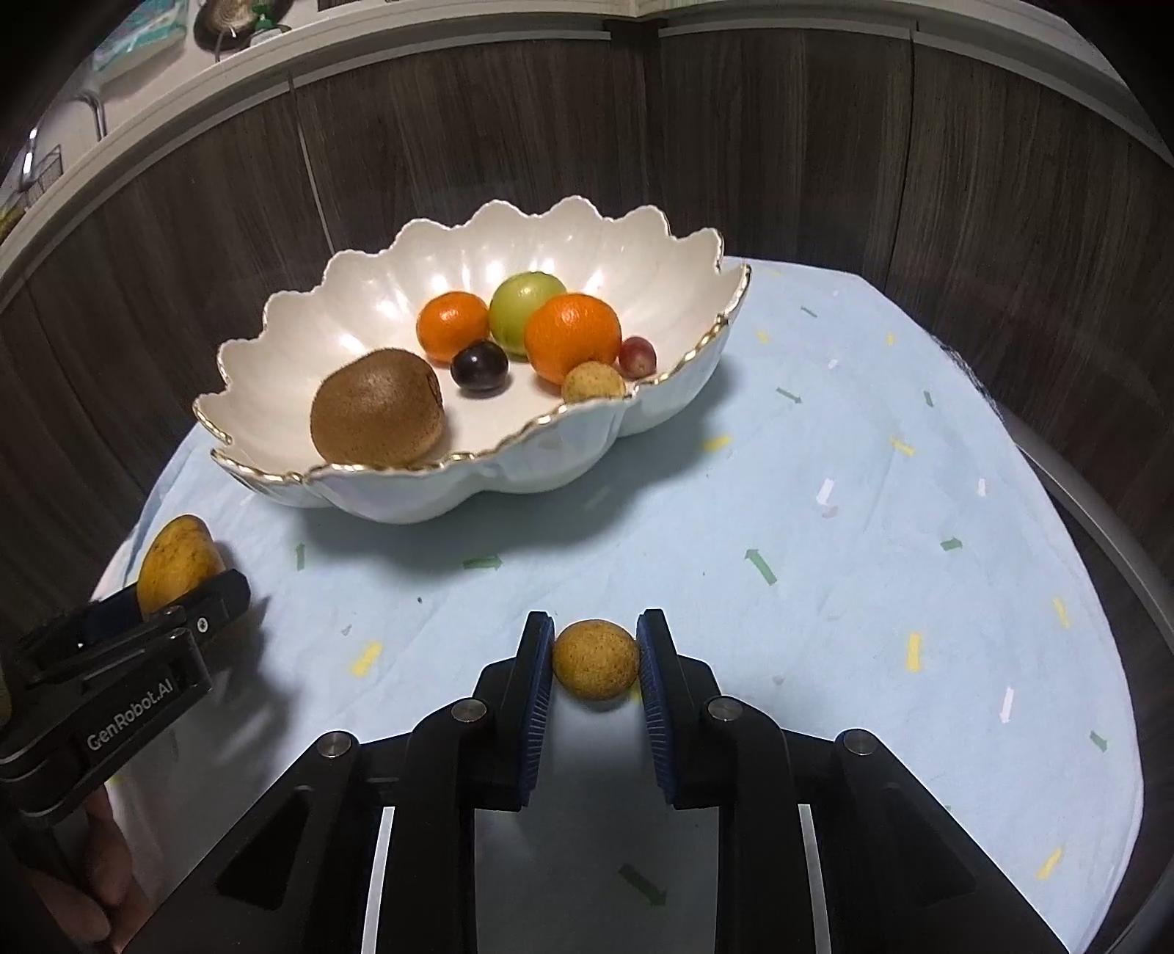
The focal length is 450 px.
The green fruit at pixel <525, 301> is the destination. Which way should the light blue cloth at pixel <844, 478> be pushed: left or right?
Left.
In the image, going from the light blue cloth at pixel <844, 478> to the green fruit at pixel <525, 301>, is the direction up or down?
Up.
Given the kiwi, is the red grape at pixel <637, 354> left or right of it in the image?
Right.
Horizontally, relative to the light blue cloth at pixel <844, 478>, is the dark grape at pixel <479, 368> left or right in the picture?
Left.
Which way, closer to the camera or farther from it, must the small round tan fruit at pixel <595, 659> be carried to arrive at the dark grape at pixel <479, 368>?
Farther.
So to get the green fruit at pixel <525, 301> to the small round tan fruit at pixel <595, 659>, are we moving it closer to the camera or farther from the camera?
Closer.
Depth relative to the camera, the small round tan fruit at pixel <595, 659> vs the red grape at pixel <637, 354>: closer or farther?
Closer.
